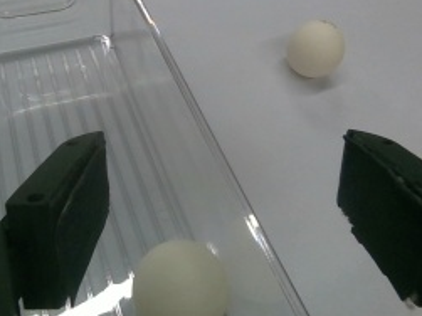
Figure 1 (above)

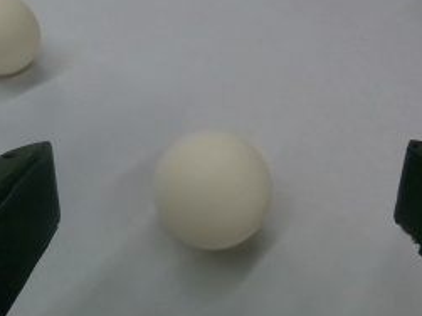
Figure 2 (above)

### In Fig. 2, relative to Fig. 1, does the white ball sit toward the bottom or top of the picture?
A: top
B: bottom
B

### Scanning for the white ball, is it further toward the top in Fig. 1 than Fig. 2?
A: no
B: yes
B

